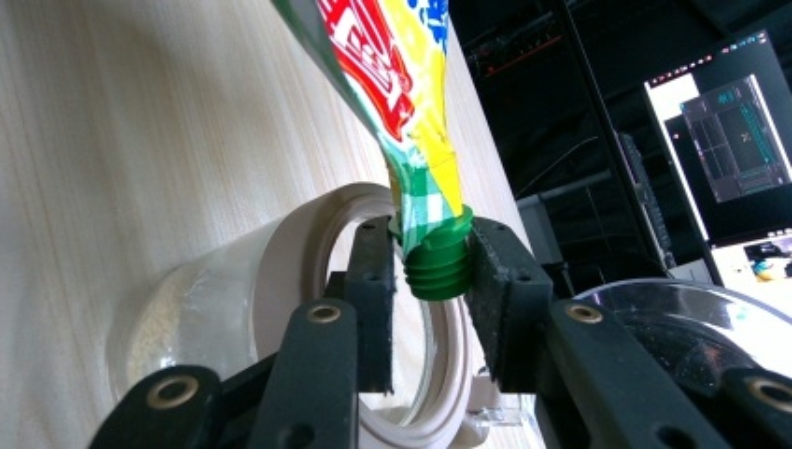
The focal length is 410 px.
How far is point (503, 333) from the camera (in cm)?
7.9
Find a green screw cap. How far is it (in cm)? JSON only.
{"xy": [438, 268], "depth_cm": 9.0}
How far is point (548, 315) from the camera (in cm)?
7.4
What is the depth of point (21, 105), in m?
0.138
